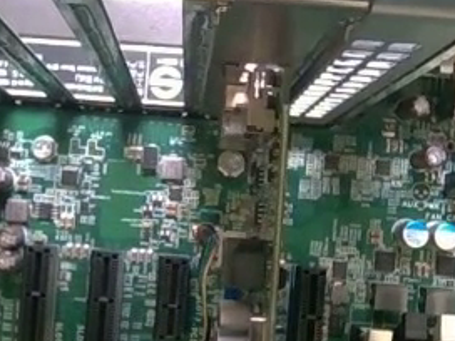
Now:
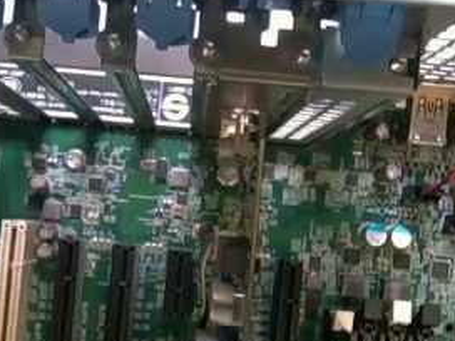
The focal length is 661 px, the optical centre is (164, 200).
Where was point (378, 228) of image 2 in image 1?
[418, 225]
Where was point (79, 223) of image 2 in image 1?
[50, 225]
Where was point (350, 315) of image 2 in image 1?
[388, 334]
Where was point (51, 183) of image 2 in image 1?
[15, 177]
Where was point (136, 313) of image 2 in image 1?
[121, 335]
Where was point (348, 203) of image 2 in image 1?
[379, 195]
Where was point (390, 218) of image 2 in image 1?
[431, 213]
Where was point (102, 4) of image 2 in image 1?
out of view
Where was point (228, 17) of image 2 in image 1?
out of view
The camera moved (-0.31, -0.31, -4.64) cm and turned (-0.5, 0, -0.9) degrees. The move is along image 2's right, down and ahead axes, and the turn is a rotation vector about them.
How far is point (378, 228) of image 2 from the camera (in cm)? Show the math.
Same point in image 1: (418, 225)
Lens distortion: small
Without the rotation = (418, 225) rotated by (0.5, 0, 0.9) degrees = (418, 223)
Shift in x = 418 - 378 = 40 px
Pixels from centre = 418 - 164 = 254 px
Depth = (focal length * move right - pixels from centre * move ahead) / shift = (661 * (-0.31) - 254 * (-4.64)) / 40 = (-204.91 - (-1178.56)) / 40 = 973.65 / 40 = 24.3 cm
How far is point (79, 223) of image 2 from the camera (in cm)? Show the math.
Same point in image 1: (50, 225)
Lens distortion: small
Without the rotation = (50, 225) rotated by (0.5, 0, 0.9) degrees = (50, 217)
Shift in x = 50 - 79 = -29 px
Pixels from centre = 50 - 164 = -114 px
Depth = (focal length * move right - pixels from centre * move ahead) / shift = (661 * (-0.31) - (-114) * (-4.64)) / (-29) = (-204.91 - 528.96) / (-29) = -733.87 / (-29) = 25.3 cm
